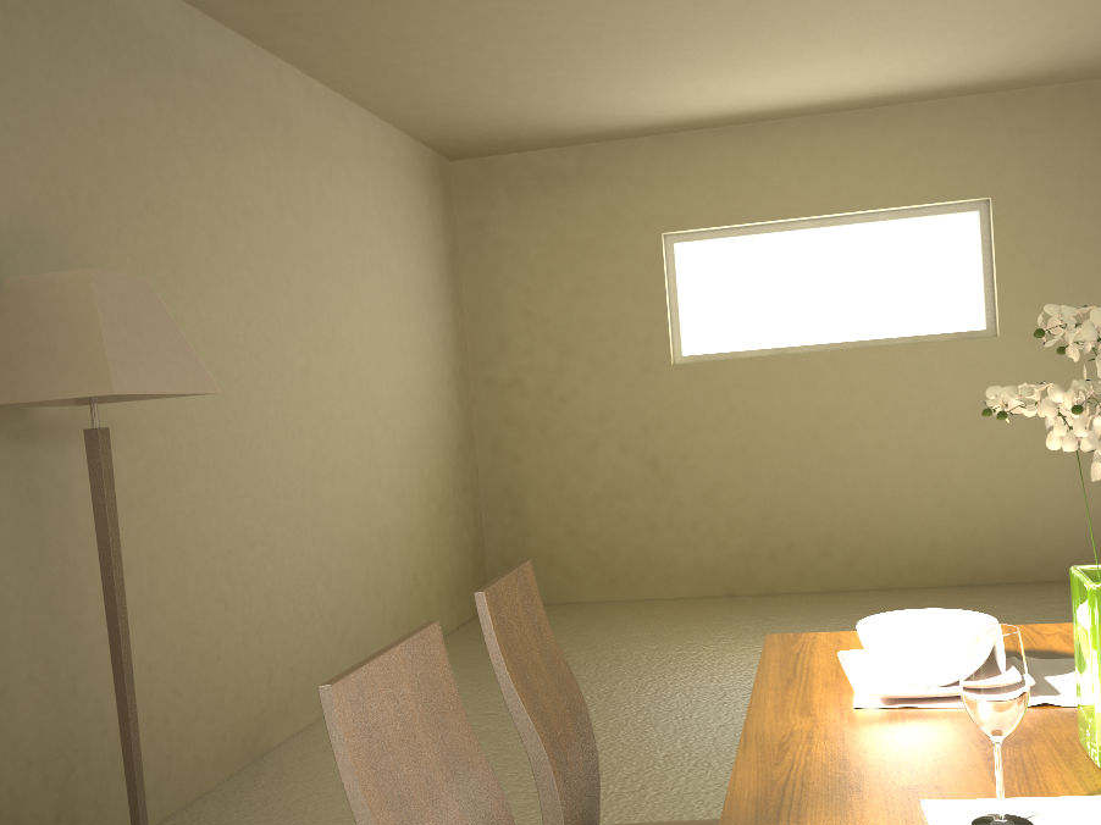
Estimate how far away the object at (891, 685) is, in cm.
184.6
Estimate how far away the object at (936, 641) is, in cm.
184.4
